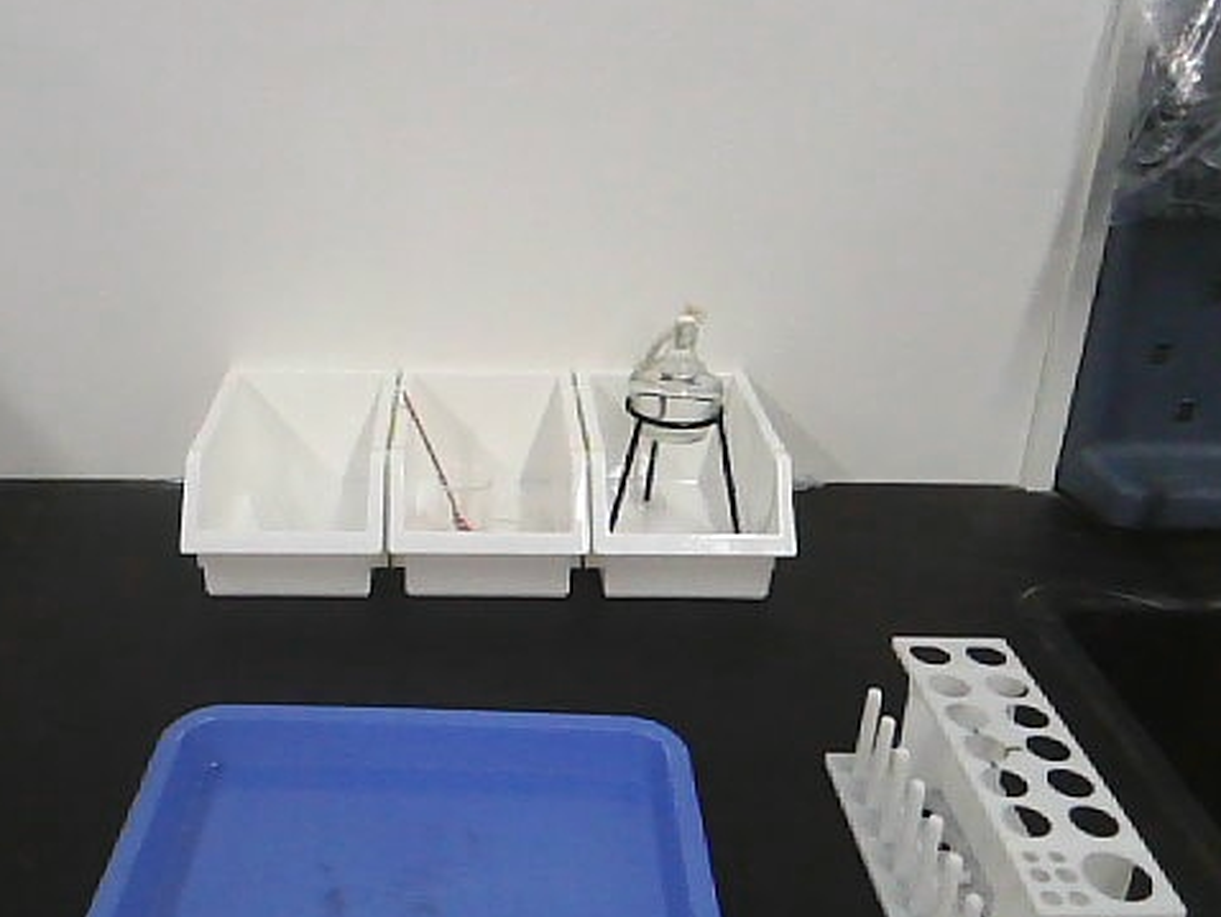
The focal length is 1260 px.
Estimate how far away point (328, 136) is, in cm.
105.7
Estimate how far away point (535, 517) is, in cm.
110.0
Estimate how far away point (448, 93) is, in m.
1.039
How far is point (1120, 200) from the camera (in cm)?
98.8
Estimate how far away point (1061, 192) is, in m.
1.071
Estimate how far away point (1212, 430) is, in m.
1.122
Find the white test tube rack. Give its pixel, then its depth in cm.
(1007, 859), 62.0 cm
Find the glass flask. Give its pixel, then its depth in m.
(678, 389), 1.018 m
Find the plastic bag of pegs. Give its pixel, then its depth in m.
(1212, 44), 0.944 m
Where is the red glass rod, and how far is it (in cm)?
(440, 468), 114.4 cm
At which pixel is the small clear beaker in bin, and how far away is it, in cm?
(445, 501), 111.4 cm
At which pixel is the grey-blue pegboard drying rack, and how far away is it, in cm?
(1163, 427), 112.8 cm
